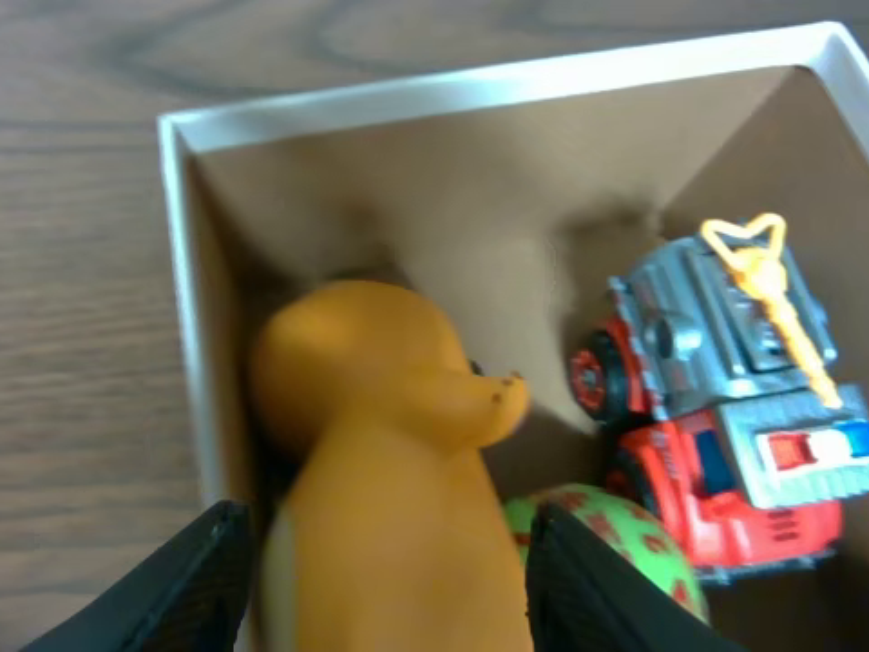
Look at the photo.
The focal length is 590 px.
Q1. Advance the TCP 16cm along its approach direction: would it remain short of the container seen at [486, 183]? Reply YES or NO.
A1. NO

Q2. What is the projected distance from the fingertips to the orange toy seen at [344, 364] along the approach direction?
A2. around 2.7in

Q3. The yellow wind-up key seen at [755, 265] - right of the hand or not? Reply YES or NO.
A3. YES

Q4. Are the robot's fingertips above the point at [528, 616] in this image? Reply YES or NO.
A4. YES

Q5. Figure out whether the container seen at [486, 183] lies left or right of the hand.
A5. right

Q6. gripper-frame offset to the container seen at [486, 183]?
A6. right 1.4in, up 1.1in, forward 4.9in

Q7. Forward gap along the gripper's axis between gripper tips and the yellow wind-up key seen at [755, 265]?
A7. around 3.3in

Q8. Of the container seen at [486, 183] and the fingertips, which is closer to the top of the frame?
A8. the container seen at [486, 183]

